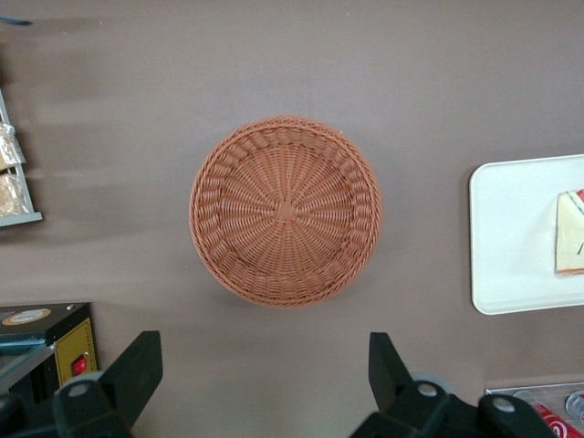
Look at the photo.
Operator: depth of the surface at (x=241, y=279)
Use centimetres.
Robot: 57 cm
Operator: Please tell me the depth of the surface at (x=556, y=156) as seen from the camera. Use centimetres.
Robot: 60 cm
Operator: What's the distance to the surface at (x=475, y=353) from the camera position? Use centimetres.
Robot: 64 cm
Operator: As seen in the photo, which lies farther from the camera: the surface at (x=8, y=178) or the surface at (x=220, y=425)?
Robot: The surface at (x=220, y=425)
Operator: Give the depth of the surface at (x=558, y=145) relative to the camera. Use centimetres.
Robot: 59 cm
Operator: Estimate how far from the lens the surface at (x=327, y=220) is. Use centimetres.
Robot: 58 cm
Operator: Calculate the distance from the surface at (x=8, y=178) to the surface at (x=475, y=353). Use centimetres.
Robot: 83 cm
